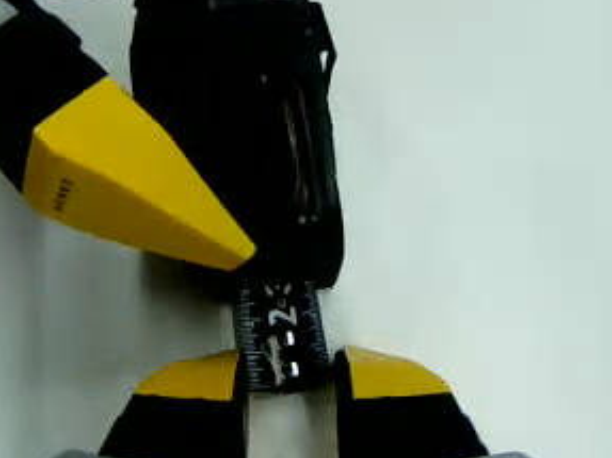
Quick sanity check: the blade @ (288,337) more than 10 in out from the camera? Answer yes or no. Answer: No.
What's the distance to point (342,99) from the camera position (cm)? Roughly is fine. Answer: Maybe 18 cm.
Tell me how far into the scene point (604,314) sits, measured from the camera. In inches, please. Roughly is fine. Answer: I'd say 5 in.
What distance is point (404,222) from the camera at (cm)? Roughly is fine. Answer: Approximately 15 cm.
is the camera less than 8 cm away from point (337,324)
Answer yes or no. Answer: No.
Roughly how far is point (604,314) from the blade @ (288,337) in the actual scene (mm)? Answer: ~107 mm
